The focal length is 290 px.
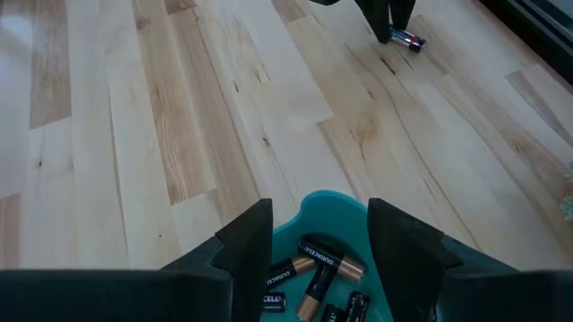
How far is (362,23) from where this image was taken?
1.121 feet

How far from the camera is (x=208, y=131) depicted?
0.960 feet

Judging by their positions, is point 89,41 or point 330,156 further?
point 89,41

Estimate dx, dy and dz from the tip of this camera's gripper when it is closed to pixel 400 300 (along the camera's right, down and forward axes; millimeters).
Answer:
(19, 19, -31)

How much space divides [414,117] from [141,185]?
27.0cm

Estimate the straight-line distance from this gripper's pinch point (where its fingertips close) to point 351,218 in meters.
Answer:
0.08

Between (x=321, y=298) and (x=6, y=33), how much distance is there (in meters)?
0.52

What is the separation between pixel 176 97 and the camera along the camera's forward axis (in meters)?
0.32

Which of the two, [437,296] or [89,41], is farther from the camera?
[89,41]

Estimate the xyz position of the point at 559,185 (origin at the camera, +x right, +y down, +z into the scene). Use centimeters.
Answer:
(22.5, 1.9, 24.0)

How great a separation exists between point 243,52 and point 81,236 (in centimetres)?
24.9

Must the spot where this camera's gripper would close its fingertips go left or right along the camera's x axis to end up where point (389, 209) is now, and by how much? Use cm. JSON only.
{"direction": "right", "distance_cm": 2.1}

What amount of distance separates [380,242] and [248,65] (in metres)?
0.28

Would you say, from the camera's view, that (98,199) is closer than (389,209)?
No

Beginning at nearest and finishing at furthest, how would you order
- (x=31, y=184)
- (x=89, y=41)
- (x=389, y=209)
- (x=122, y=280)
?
1. (x=122, y=280)
2. (x=389, y=209)
3. (x=31, y=184)
4. (x=89, y=41)

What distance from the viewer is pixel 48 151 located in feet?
0.98

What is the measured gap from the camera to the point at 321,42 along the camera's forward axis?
33.3 cm

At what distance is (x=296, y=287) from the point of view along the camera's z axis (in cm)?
22.1

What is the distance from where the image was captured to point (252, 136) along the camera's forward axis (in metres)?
0.28

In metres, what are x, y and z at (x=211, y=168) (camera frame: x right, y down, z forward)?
(-0.075, 0.005, 0.274)

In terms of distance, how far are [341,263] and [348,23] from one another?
0.905 feet

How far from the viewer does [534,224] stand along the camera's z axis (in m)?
0.23

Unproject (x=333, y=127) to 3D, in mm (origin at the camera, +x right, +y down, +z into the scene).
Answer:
(42, -35, 282)

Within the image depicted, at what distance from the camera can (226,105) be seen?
1.002 ft

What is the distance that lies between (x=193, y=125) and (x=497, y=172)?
0.29m

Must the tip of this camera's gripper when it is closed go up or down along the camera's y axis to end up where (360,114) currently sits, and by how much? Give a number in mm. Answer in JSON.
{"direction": "up", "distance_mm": 66}

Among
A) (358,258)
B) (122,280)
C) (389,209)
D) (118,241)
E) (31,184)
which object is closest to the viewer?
(122,280)
